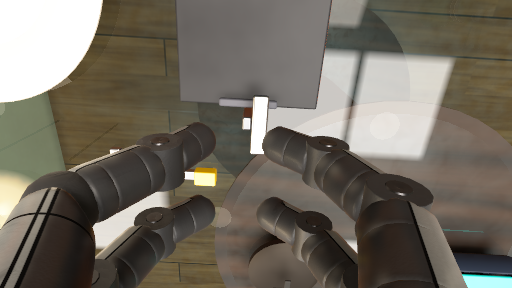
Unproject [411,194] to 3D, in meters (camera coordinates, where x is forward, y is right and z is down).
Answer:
(0.078, 0.042, 0.014)

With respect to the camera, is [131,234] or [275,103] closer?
[131,234]

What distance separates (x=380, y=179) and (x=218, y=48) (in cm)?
18.5

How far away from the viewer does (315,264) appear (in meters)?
0.110

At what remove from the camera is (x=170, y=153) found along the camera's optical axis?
0.098m

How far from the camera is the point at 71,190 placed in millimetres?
74

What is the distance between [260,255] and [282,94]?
0.232 m

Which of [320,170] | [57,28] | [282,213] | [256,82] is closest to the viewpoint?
[320,170]

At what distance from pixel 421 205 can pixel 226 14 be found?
200 mm

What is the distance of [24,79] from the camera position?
0.288 m

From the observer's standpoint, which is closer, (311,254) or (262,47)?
(311,254)

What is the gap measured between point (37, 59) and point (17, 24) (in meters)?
0.037

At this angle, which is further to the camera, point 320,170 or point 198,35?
point 198,35

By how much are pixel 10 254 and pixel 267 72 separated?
0.694 ft

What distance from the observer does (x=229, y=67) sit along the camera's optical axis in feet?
0.783

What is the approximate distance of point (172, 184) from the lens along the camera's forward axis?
0.337ft

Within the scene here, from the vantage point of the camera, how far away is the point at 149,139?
0.339 ft

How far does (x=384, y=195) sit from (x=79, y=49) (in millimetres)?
302

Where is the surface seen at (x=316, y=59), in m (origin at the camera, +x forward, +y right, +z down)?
(0.235, 0.049, -0.069)

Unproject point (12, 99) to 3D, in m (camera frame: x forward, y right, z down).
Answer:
(0.295, -0.249, -0.046)

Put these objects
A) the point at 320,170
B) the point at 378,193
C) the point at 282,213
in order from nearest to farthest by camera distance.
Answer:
the point at 378,193 → the point at 320,170 → the point at 282,213

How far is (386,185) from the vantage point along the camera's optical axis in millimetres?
80

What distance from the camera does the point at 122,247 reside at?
0.104 m
